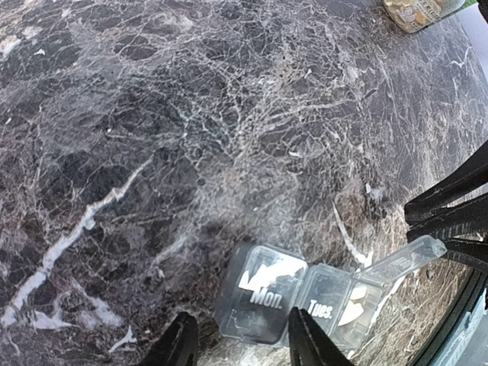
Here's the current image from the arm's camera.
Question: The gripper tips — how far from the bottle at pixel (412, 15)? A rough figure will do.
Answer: 27 cm.

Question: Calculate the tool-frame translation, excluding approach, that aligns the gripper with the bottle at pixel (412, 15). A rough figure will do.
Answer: Right: 15 cm; up: 16 cm.

